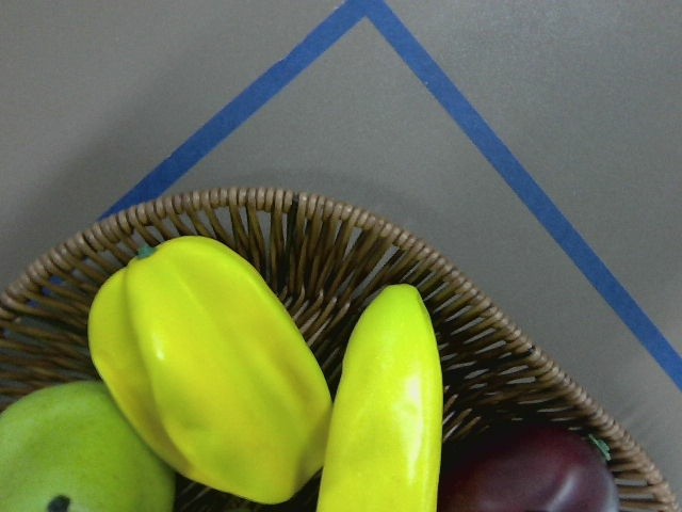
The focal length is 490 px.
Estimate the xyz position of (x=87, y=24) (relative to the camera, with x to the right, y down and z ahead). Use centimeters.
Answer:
(-10.8, -9.8, 20.8)

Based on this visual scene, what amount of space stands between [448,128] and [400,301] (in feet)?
0.315

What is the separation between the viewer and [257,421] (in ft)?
0.513

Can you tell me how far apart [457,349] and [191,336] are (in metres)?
0.109

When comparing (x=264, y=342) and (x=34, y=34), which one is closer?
(x=264, y=342)

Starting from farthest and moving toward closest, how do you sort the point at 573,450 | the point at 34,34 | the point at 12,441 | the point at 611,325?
the point at 611,325 → the point at 34,34 → the point at 573,450 → the point at 12,441

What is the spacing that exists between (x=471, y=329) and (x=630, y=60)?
0.145 metres

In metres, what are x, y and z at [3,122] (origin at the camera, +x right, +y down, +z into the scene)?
(-0.145, -0.057, 0.210)

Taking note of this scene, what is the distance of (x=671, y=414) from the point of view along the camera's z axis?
23.7 centimetres

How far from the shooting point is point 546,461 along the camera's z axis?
0.568ft

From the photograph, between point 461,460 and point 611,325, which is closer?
point 461,460

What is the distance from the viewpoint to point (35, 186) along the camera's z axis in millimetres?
213

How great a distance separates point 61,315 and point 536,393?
0.190 meters

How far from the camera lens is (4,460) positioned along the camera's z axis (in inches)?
5.75

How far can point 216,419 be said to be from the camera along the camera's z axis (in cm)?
15.2

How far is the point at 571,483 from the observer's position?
169mm

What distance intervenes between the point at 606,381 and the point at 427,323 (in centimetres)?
12.5

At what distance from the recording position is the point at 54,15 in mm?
207

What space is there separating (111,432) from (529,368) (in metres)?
0.153

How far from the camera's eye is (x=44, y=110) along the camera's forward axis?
0.689ft

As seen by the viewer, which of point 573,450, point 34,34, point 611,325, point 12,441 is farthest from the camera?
point 611,325

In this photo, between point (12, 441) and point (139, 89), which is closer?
point (12, 441)

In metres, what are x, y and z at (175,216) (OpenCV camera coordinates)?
(-0.063, -0.014, 0.186)
